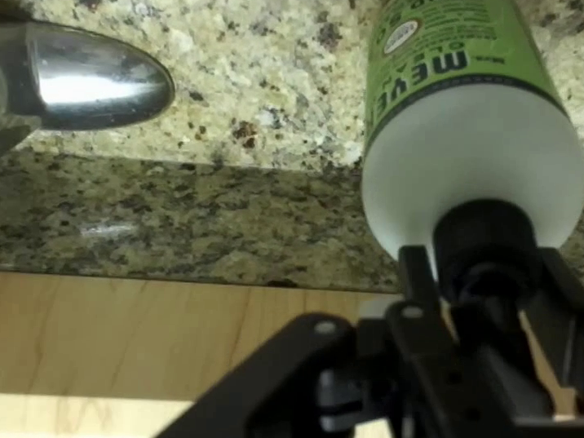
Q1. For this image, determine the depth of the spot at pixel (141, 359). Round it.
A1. ~0.23 m

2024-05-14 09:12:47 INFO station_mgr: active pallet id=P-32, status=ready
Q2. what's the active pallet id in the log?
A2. P-32

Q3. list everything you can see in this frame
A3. A soap bottle with a green label and black top, a shiny metal object, a speckled stone countertop, a light wood surface and the black gripper.

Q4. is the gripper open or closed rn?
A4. Partly open, around the bottle's black top

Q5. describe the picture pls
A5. A wrist-camera view of a black gripper at a green-labelled soap bottle on a speckled stone counter, with a shiny metal piece off to the left and light wood below.

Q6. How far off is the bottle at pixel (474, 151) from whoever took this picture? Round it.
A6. ~0.16 m

